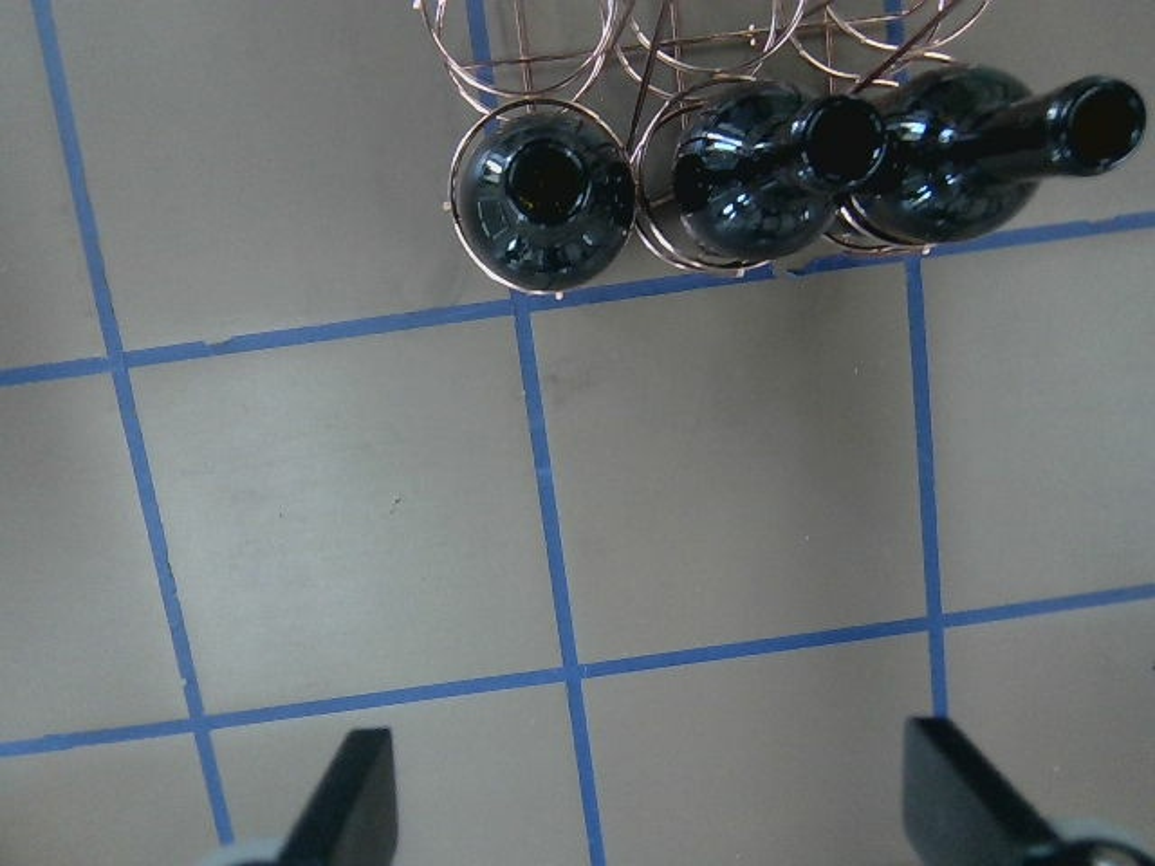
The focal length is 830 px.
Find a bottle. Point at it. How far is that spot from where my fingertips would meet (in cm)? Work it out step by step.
Where the fingertips would meet: pixel (644, 741), depth: about 16.0 cm
Bottle: pixel (977, 143), depth: about 29.5 cm
Forward = object depth - fingertip depth = 29.5 - 16.0 = 13.5 cm
Right of the fingertips: about 12.7 cm
Down from the fingertips: about -16.1 cm
Distance = sqrt(forward^2 + right^2 + down^2) = sqrt(13.5^2 + 12.7^2 + (-16.1)^2) = 24.6 cm
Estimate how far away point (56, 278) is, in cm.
49.0
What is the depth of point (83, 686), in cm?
53.3
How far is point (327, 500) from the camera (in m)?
0.518
